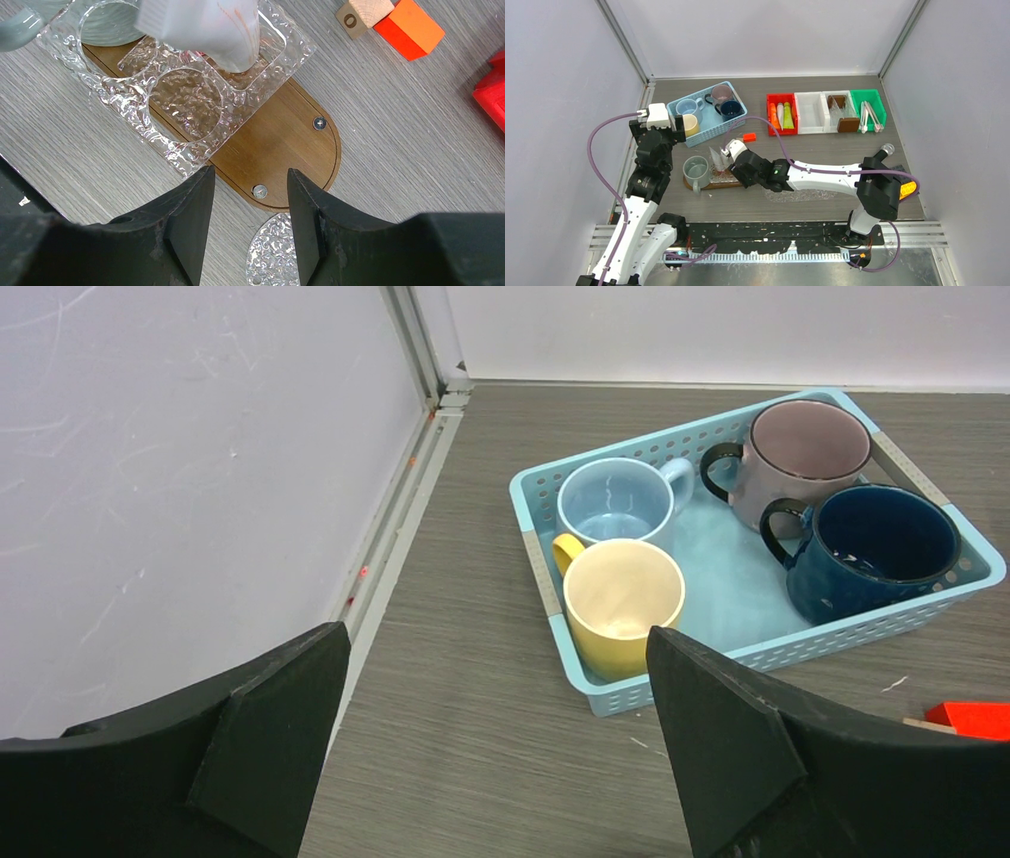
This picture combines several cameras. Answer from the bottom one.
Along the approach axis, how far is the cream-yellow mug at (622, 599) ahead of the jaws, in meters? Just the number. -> 0.151
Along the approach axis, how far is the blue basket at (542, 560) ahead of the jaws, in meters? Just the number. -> 0.178
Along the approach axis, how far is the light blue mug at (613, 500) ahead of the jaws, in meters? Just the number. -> 0.253
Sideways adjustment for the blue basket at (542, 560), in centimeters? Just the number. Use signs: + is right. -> 3.2
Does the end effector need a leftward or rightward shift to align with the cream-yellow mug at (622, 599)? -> right
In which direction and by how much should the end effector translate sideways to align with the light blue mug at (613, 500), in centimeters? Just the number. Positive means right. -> 9.9
